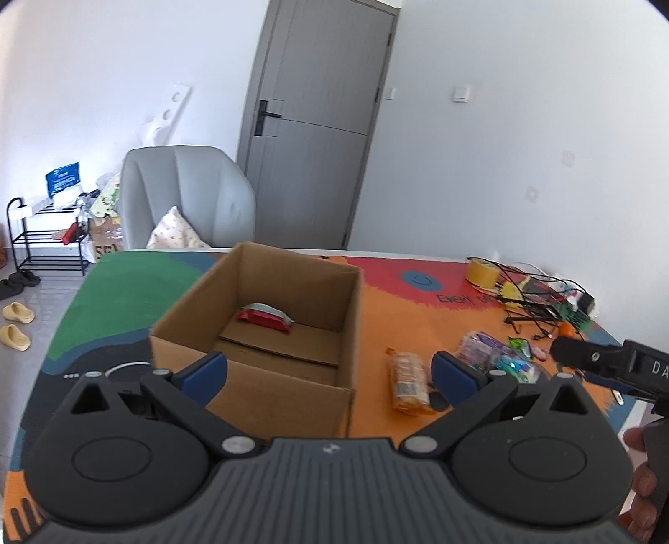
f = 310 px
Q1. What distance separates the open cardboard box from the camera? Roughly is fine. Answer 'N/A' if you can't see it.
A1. 37 centimeters.

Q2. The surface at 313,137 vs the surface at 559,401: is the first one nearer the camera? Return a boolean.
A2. False

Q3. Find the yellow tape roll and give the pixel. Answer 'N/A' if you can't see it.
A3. 481,272

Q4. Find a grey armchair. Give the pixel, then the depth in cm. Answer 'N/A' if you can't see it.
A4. 184,197, 88 centimeters

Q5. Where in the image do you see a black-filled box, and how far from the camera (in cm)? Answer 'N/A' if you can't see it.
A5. N/A

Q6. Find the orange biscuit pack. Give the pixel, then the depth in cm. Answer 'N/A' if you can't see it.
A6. 409,382, 32 centimeters

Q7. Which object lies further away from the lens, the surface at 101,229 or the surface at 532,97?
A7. The surface at 101,229.

